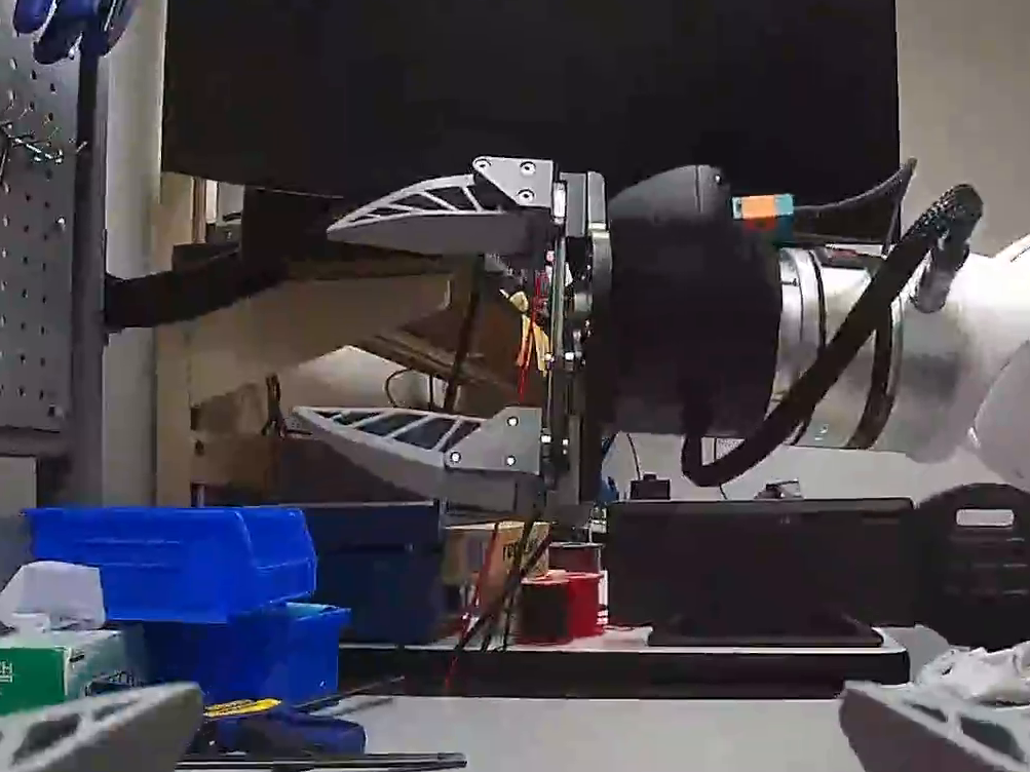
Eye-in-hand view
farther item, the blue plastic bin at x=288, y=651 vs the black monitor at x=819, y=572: The black monitor
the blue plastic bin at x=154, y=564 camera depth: 67.4 cm
